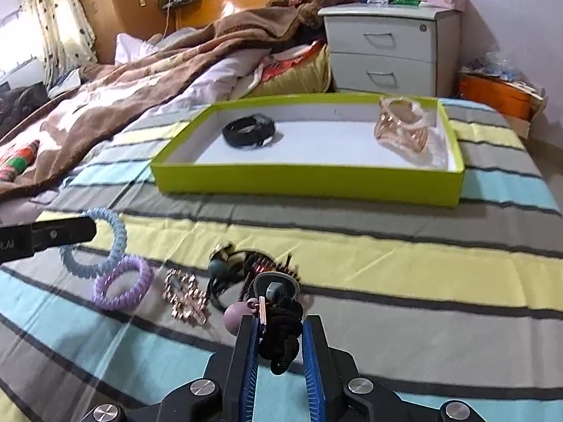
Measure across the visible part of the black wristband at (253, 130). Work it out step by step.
Actual size ≈ 5.7 cm
Endpoints: (224, 138), (275, 126)
Apparent size = √((275 - 224)² + (138 - 126)²) = 52 px
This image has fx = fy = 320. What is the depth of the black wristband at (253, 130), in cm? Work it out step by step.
Distance = focal length × actual size / apparent size = 320 × 5.7 / 52 = 35.1 cm
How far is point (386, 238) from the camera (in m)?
0.211
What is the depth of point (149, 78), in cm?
109.9
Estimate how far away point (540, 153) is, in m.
0.988
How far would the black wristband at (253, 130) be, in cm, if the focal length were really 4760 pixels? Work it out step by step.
Distance = focal length × actual size / apparent size = 4760 × 5.7 / 52 = 521.8 cm
